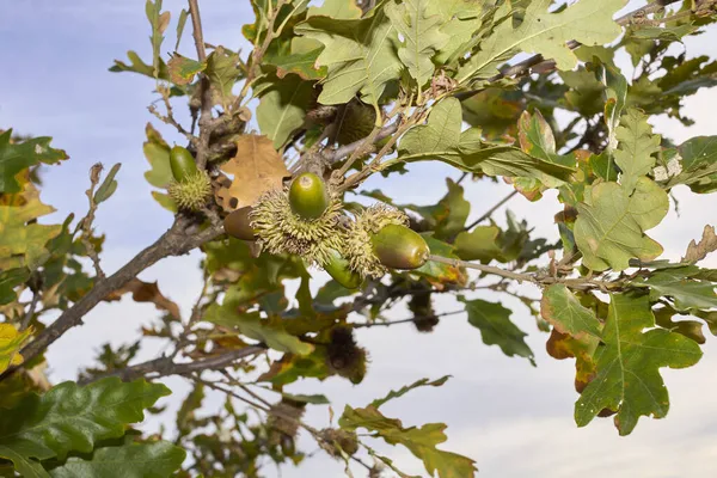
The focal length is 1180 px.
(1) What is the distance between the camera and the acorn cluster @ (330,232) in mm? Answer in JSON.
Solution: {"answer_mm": 509}
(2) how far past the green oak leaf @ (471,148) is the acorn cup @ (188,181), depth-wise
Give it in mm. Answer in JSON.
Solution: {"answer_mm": 113}
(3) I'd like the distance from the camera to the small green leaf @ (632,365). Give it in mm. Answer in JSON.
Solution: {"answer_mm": 507}
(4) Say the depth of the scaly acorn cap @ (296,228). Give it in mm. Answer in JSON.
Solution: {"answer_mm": 501}
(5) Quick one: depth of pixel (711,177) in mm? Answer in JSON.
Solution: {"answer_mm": 517}
